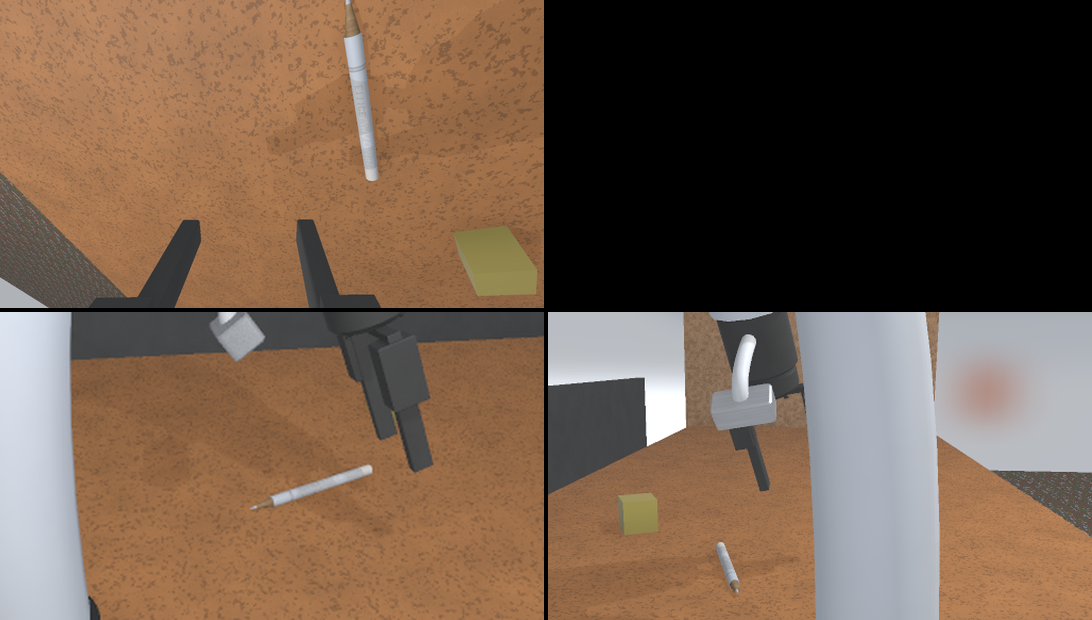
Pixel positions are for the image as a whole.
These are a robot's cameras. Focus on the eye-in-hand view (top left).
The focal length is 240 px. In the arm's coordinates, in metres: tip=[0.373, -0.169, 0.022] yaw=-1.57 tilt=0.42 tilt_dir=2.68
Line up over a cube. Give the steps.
Cube: pixel (496, 262)
Spot straight below the gripper: (273, 146)
Error right in the image ≈ 0.211 m
Error up in the image ≈ -0.071 m
Image right, in the arm's axes = (cos(yaw), sin(yaw)) = (cos(-1.57), sin(-1.57)) = (0.001, -1.000)
Image up, in the arm's axes = (-sin(yaw), cos(yaw)) = (1.000, 0.001)
Move = error right · image right + error up · image up = 0.211 · (0.001, -1.000) + (-0.071) · (1.000, 0.001) = (-0.071, -0.211) m
New position = tip + move = (0.373, -0.169) + (-0.071, -0.211) = (0.302, -0.380) m
Length of the move = √((-0.071)² + (-0.211)²) = 0.223 m
Lined up before moving (within 0.02 m)? 0.223 ≥ 0.02, so no
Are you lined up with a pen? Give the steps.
Pen: pixel (360, 91)
Spot straight below the gripper: (273, 146)
Error right in the image ≈ 0.061 m
Error up in the image ≈ 0.066 m
Image right, in the arm's axes = (cos(yaw), sin(yaw)) = (cos(-1.57), sin(-1.57)) = (0.001, -1.000)
Image up, in the arm's axes = (-sin(yaw), cos(yaw)) = (1.000, 0.001)
Move = error right · image right + error up · image up = 0.061 · (0.001, -1.000) + 0.066 · (1.000, 0.001) = (0.066, -0.061) m
New position = tip + move = (0.373, -0.169) + (0.066, -0.061) = (0.439, -0.230) m
Length of the move = √(0.066² + (-0.061)²) = 0.090 m
Lined up (within 0.02 m)? 0.090 ≥ 0.02, so no
